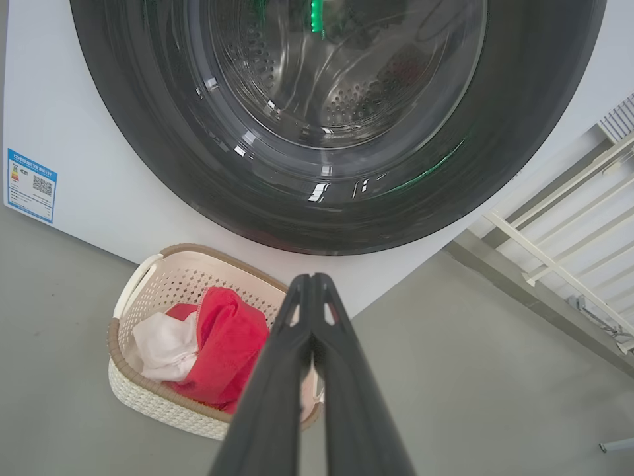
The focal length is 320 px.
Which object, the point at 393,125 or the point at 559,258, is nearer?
the point at 393,125

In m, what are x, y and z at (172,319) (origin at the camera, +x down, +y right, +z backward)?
(0.119, -0.209, -0.457)

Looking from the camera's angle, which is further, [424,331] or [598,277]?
[598,277]

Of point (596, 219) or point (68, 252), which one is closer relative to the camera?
point (68, 252)

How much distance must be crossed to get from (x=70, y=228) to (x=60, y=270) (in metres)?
0.07

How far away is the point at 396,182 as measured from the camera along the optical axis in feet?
1.37

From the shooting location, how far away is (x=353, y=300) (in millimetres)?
551

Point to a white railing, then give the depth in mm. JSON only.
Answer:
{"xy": [614, 218], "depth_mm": 1452}

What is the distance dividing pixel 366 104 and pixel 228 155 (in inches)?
7.29

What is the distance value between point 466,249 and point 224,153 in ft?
4.58

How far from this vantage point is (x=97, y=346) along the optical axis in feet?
1.45

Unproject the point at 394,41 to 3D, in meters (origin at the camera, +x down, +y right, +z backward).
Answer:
(-0.215, 0.085, -0.359)

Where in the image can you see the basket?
[152,396]

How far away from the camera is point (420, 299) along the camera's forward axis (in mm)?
1153

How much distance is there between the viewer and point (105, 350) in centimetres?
44.5

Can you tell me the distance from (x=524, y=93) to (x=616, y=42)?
91 mm

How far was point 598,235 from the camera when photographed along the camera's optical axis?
1.49 meters

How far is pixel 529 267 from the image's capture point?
169.1 cm

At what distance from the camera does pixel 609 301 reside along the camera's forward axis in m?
1.68
